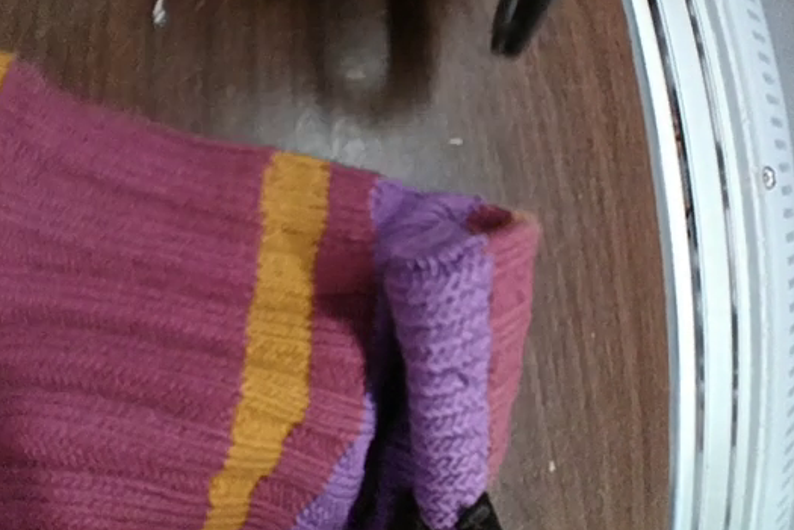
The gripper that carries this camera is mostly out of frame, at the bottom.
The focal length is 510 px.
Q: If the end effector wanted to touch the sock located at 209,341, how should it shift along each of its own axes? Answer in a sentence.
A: Head 1.4 inches to the left, 1.8 inches up and 0.2 inches back.
